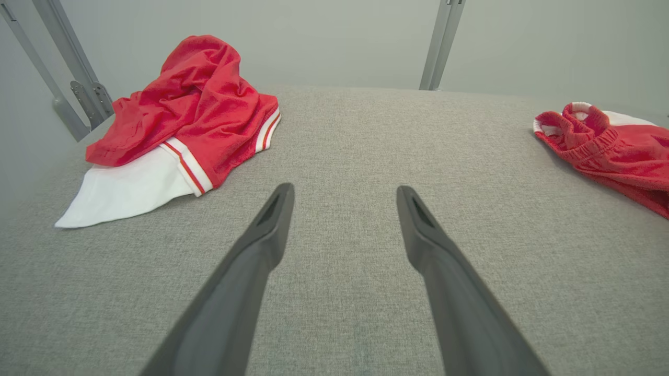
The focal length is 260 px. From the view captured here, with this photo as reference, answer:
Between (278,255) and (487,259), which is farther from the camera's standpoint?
(487,259)

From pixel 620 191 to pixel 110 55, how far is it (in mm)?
1038

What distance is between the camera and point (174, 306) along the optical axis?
0.165 m

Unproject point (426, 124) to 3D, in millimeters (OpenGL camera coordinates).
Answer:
(118, 71, -327)

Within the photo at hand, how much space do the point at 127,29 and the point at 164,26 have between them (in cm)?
9.8

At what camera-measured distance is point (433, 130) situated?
0.317 metres

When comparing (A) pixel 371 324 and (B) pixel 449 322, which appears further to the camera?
(A) pixel 371 324

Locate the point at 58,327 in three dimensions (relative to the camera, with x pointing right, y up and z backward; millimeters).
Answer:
(-178, -96, -153)

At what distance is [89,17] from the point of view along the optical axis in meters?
0.594

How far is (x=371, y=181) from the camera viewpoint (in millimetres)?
246

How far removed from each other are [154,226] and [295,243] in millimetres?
117

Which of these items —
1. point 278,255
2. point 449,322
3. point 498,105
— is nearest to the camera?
point 449,322

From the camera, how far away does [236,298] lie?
0.204 ft

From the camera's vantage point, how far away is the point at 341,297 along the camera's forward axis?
0.173 m

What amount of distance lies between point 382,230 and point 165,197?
0.184 metres

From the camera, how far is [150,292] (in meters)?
0.170

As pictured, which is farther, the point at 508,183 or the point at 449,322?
the point at 508,183

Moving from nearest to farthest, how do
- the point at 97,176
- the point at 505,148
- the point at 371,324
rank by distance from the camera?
the point at 371,324
the point at 97,176
the point at 505,148

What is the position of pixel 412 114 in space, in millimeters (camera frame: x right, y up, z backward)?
(107, 90, -351)

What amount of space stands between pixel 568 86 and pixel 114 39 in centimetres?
128.7

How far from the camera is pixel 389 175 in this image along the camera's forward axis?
253 mm

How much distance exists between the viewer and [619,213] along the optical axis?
0.230m

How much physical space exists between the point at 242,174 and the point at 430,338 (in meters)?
0.205
